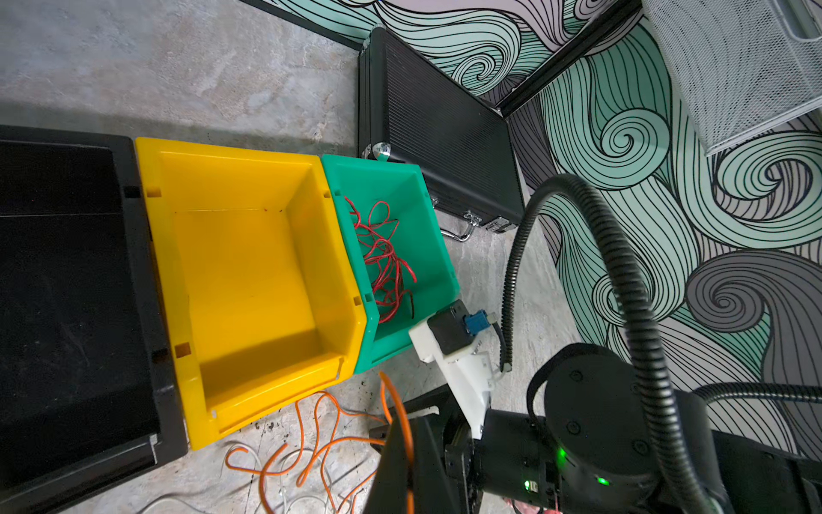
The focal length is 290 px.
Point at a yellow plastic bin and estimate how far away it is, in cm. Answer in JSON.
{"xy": [261, 293], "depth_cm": 26.0}
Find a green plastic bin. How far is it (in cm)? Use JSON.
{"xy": [366, 180], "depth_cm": 29.7}
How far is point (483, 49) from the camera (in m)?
0.583
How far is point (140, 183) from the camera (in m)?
0.168
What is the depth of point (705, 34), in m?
0.450
